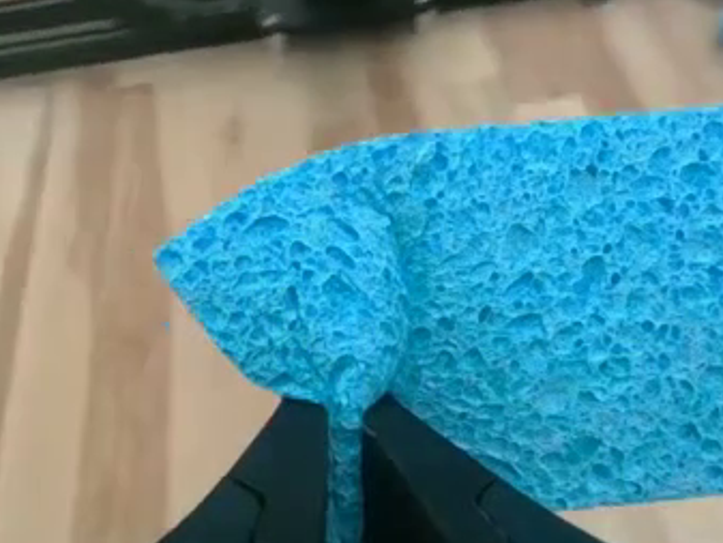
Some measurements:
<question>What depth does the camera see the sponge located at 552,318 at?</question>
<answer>It's about 11.2 centimeters away.</answer>
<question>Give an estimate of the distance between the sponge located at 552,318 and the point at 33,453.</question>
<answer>~30.4 centimeters</answer>
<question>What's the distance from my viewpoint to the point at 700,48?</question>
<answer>I'd say 48.0 centimeters.</answer>
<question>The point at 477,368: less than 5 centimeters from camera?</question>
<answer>No.</answer>
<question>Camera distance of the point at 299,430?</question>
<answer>About 8.7 centimeters from the camera.</answer>
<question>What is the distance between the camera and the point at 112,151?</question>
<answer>45.0 centimeters from the camera.</answer>
